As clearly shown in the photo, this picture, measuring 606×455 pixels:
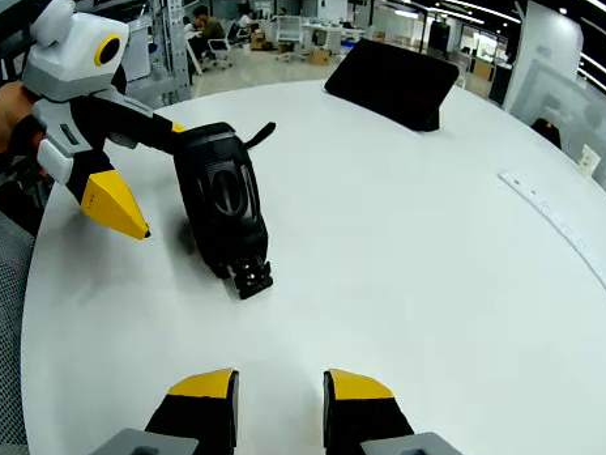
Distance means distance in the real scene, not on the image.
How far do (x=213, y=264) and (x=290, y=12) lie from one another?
613.9 centimetres

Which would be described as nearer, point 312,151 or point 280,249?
point 280,249

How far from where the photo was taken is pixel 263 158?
0.948 ft

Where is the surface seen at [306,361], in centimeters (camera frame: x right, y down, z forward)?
(0.3, 7.7, 14.6)

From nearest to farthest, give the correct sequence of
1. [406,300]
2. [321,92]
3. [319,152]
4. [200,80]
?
[406,300] → [319,152] → [321,92] → [200,80]

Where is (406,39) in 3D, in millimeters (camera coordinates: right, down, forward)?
(2101, -3642, 4246)

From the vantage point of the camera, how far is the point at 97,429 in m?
0.095

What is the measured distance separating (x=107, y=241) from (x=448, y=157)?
15.89 inches

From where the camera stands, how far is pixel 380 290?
0.604 ft

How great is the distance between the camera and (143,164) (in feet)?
0.959

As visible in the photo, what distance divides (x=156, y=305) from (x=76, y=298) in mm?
76

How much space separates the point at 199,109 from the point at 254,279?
1.219 feet

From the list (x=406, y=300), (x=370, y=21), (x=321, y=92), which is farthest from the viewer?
(x=370, y=21)

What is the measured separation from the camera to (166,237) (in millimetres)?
206

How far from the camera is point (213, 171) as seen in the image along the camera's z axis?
0.166m

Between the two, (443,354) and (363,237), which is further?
(363,237)

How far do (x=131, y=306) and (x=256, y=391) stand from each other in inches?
4.10

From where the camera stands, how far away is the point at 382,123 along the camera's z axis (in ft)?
1.249

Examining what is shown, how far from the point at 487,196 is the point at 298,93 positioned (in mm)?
353

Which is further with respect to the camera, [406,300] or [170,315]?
[406,300]

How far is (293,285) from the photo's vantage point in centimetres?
18.3

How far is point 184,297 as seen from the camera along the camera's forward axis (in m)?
0.170

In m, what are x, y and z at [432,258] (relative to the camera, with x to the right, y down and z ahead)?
(0.106, 0.024, 0.207)
